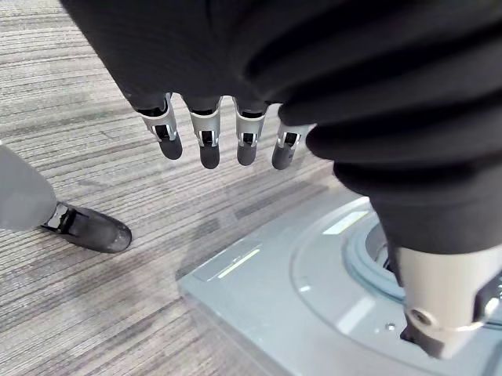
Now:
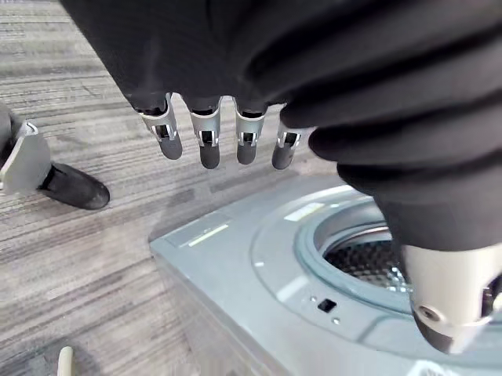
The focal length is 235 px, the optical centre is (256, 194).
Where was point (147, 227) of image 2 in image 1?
[174, 264]
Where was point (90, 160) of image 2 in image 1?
[111, 201]
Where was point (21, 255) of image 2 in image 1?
[46, 309]
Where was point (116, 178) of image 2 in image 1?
[138, 216]
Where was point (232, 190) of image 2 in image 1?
[258, 215]
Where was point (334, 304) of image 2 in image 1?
hidden
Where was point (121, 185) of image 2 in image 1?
[143, 222]
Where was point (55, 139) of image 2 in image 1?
[77, 184]
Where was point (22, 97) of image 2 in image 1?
[44, 149]
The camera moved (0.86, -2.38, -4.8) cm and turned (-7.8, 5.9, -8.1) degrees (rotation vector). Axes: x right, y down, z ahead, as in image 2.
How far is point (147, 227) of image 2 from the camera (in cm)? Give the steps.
Same point in image 1: (174, 264)
Lens distortion: small
With the camera's turn undone = (174, 264) rotated by (7.8, -5.9, 8.1) degrees = (141, 219)
Disparity in y = 219 - 227 = -8 px, too small to triangulate
Estimated depth ≈ 56.0 cm
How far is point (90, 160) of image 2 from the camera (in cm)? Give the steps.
Same point in image 1: (111, 201)
Lens distortion: small
With the camera's turn undone = (111, 201) rotated by (7.8, -5.9, 8.1) degrees = (76, 144)
Disparity in y = 144 - 160 = -16 px
Pixels from centre = 144 - 194 = -50 px
Depth = (focal length * move down - pixels from centre * move ahead) / disparity = (235 * (-2.38) - (-50) * (-4.8)) / (-16) = (-559.3 - 240) / (-16) = -799.3 / (-16) = 50.0 cm
